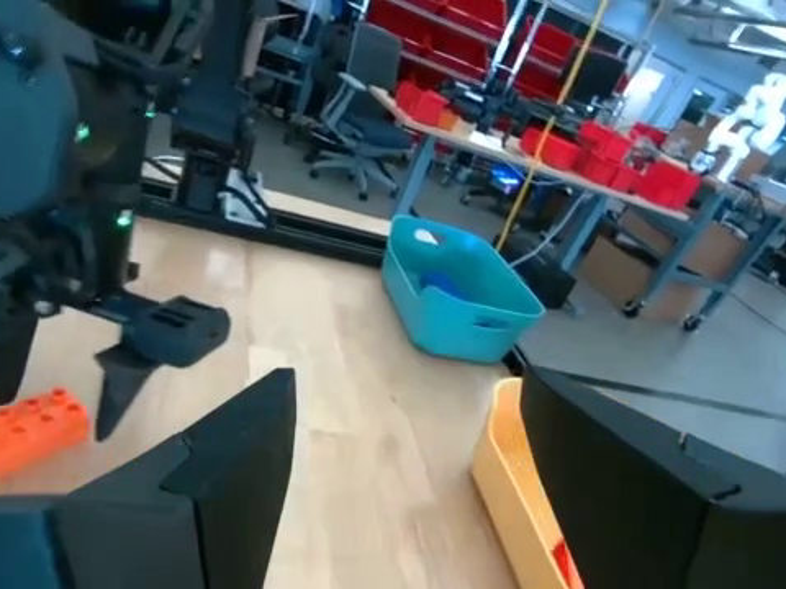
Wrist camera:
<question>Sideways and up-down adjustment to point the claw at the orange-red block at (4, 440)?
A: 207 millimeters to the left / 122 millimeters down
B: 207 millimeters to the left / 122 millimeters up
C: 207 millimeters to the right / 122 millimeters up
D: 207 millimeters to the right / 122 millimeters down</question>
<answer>A</answer>
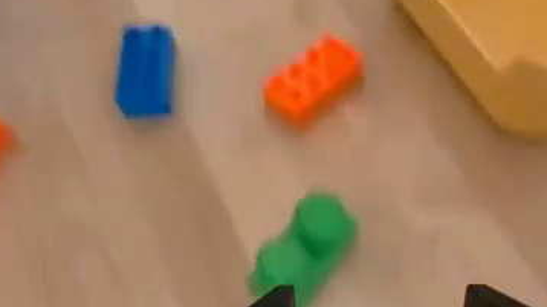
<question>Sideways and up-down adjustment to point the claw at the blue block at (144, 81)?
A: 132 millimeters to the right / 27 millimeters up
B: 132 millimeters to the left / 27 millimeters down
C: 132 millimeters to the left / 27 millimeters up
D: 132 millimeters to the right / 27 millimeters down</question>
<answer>C</answer>
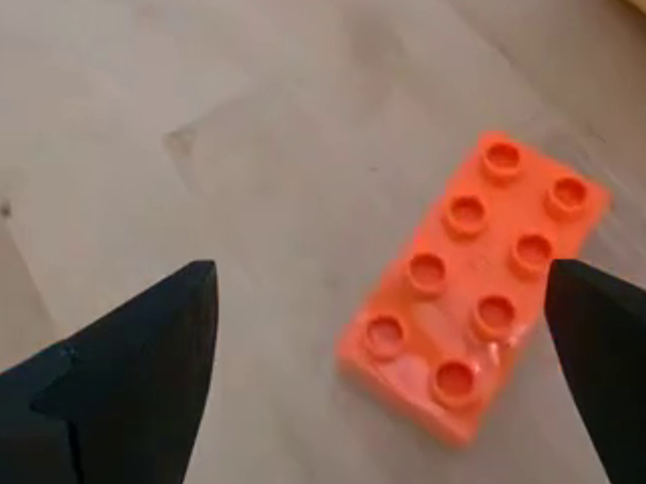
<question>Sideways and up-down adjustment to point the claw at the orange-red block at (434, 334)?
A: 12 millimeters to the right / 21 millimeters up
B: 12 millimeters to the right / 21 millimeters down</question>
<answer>B</answer>
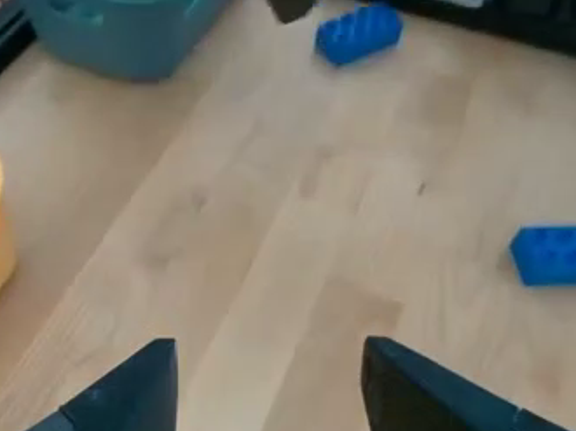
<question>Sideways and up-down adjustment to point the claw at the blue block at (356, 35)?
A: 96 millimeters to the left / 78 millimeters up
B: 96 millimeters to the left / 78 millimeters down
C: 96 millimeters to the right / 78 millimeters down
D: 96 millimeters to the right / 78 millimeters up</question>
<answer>D</answer>
